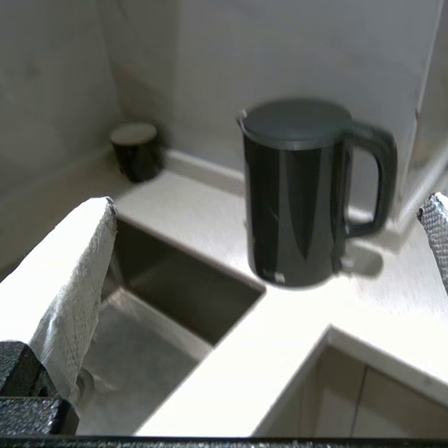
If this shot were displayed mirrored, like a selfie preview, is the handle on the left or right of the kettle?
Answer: left
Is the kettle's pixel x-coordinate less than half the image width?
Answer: no
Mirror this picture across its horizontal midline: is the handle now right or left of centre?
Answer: right
